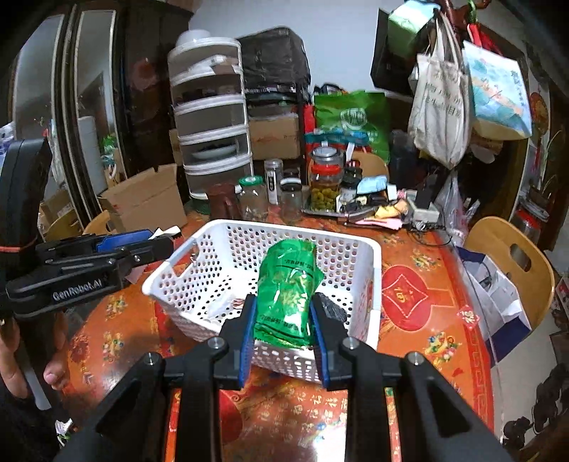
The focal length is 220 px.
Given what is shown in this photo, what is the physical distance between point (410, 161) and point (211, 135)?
3.072ft

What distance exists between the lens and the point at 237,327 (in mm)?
89

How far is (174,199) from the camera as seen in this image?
0.599 metres

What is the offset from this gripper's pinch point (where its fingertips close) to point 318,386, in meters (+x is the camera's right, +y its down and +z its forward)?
(0.048, 0.157, 0.120)

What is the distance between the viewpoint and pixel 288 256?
133mm

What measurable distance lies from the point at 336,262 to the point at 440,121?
2.077 feet

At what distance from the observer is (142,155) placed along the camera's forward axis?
978mm

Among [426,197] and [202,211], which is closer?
[426,197]

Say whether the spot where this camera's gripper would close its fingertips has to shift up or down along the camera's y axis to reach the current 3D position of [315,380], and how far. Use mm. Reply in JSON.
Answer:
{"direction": "down", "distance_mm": 135}

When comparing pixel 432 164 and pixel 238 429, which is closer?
pixel 238 429

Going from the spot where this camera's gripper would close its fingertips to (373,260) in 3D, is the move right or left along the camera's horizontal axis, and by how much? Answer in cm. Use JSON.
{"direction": "right", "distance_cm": 12.2}

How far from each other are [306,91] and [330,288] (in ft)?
3.422

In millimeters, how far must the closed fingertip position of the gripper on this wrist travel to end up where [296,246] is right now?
37

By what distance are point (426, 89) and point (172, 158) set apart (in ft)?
4.222

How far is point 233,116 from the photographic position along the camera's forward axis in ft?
1.833

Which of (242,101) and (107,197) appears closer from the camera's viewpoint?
(107,197)

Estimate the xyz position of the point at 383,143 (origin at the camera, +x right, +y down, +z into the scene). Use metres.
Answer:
(0.490, -0.485, 0.904)

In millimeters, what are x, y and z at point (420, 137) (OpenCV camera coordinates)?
(490, -376, 596)

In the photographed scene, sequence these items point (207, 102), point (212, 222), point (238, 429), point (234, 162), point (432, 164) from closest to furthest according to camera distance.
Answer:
point (238, 429), point (212, 222), point (207, 102), point (234, 162), point (432, 164)

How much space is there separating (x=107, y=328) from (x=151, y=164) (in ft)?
3.351

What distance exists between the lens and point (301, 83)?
2.852 feet

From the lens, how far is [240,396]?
24.1 cm

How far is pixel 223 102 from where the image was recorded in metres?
0.516

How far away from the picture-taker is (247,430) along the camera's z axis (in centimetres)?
20.0

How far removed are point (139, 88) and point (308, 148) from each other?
1.007 metres

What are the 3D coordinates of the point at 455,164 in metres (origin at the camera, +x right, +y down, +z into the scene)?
(0.586, -0.268, 0.537)

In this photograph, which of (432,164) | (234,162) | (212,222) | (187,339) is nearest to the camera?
(187,339)
